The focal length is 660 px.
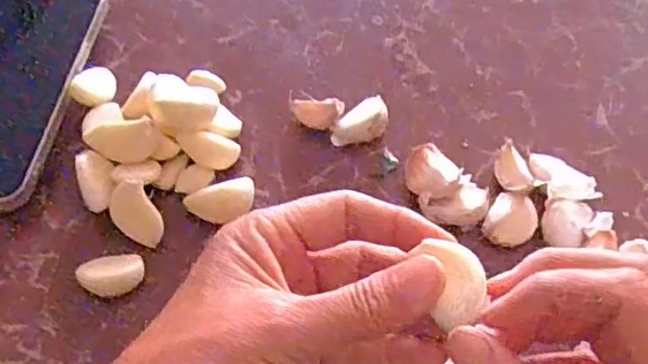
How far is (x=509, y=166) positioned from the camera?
34.8 cm

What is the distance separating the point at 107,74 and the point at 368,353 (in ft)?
0.673

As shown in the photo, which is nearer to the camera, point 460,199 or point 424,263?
point 424,263

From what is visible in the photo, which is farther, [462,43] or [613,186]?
[462,43]

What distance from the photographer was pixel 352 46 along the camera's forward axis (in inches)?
15.56

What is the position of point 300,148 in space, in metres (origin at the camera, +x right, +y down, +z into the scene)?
(-0.013, -0.018, 0.355)

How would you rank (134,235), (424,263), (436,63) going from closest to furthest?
(424,263), (134,235), (436,63)

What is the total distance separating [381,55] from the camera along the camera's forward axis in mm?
394

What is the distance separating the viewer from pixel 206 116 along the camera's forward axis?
1.085 ft

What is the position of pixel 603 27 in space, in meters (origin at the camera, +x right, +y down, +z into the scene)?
(0.182, -0.101, 0.427)

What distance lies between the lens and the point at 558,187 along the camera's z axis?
1.108ft

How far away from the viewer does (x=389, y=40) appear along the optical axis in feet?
1.313

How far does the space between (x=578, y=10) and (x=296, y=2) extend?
0.186 meters

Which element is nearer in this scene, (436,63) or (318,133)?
(318,133)

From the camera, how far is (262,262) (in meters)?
0.243

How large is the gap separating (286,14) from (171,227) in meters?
0.158

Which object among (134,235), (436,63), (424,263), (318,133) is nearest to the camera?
(424,263)

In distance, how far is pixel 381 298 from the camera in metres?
0.225

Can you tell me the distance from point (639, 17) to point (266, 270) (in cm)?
33.3

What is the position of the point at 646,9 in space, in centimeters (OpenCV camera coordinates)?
(21.7, -11.6, 44.2)

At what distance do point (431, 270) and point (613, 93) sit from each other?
0.237 m

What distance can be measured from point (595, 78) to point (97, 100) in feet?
0.957

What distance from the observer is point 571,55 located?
1.347 ft
